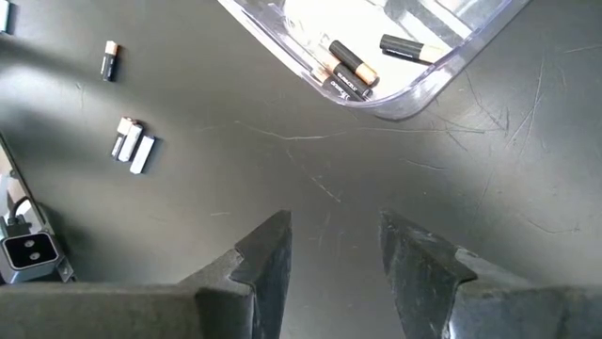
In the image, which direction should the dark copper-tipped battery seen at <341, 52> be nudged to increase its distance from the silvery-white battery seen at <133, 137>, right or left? right
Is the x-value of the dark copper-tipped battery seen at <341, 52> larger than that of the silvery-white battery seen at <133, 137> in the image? yes
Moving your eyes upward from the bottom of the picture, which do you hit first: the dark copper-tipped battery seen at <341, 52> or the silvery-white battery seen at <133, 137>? the silvery-white battery
